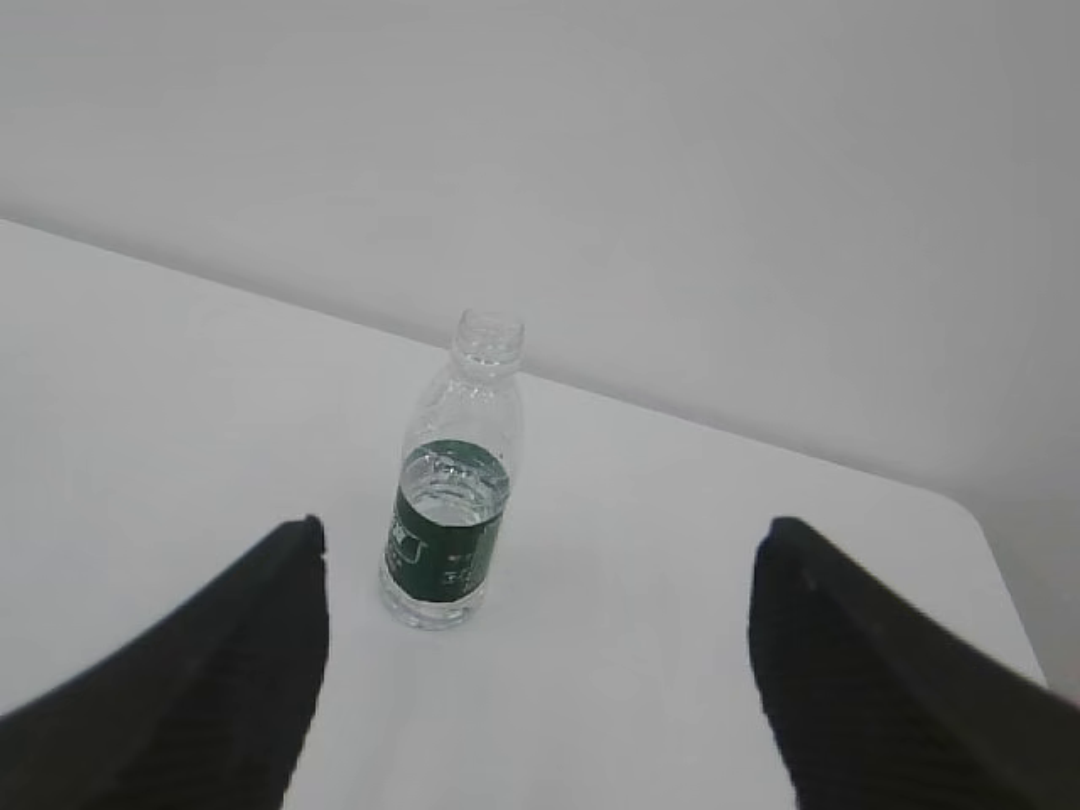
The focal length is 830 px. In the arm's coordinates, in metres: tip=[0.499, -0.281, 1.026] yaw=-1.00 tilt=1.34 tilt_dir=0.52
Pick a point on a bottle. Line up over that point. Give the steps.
Bottle: pixel (449, 507)
Spot straight below the gripper: below the image
Error right in the image ≈ 0.011 m
Error up in the image ≈ 0.190 m
Image right, in the arm's axes = (cos(yaw), sin(yaw)) = (cos(-1.00), sin(-1.00)) = (0.540, -0.841)
Image up, in the arm's axes = (-sin(yaw), cos(yaw)) = (0.841, 0.540)
Move = error right × image right + error up × image up = 0.011 × (0.540, -0.841) + 0.190 × (0.841, 0.540) = (0.166, 0.093) m
Goal = tip + move = (0.499, -0.281) + (0.166, 0.093) = (0.665, -0.188) m
Length of the move = √(0.166² + 0.093²) = 0.190 m
Lined up before the move (within 0.02 m)? 0.190 ≥ 0.02, so no
